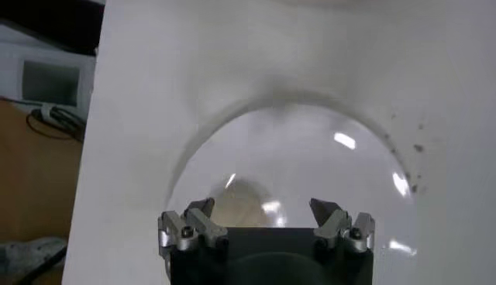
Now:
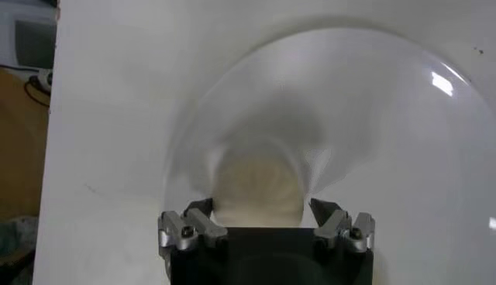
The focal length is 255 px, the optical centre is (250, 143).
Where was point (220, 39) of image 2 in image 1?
[208, 107]
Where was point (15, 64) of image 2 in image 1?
[20, 99]
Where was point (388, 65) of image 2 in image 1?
[327, 128]
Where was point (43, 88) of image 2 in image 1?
[43, 120]
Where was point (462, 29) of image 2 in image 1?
[379, 101]
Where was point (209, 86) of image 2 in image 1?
[200, 141]
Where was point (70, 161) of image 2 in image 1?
[92, 197]
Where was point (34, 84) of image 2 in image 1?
[36, 116]
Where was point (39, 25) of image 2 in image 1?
[44, 65]
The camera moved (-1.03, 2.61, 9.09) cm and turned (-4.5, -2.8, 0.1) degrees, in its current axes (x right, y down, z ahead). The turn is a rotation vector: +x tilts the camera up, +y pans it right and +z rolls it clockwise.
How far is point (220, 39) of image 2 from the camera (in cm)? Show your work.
Same point in image 1: (208, 107)
Lens distortion: small
Without the rotation = (208, 107) rotated by (4.5, 2.8, -0.1) degrees = (220, 87)
Disparity in y = 87 - 39 = 48 px
Pixels from centre = 87 - 143 = -56 px
Depth = (focal length * move down - pixels from centre * move ahead) / disparity = (255 * 2.61 - (-56) * 9.09) / 48 = (665.55 - (-509.04)) / 48 = 1174.59 / 48 = 24.5 cm
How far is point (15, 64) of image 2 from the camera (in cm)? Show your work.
Same point in image 1: (20, 99)
Lens distortion: small
Without the rotation = (20, 99) rotated by (4.5, 2.8, -0.1) degrees = (38, 81)
Disparity in x = 38 - 15 = 23 px
Pixels from centre = 38 - 250 = -212 px
Depth = (focal length * move right - pixels from centre * move ahead) / disparity = (255 * (-1.03) - (-212) * 9.09) / 23 = (-262.65 - (-1927.08)) / 23 = 1664.43 / 23 = 72.4 cm
